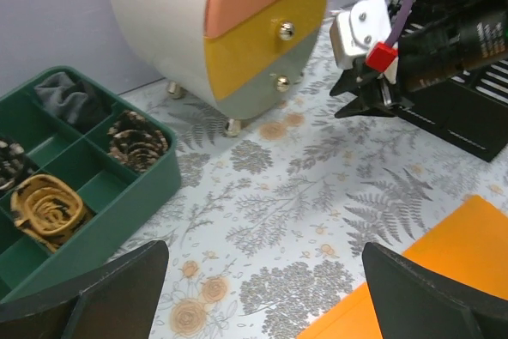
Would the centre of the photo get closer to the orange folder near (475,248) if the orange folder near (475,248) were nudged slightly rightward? No
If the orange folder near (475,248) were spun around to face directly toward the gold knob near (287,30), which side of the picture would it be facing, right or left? Left
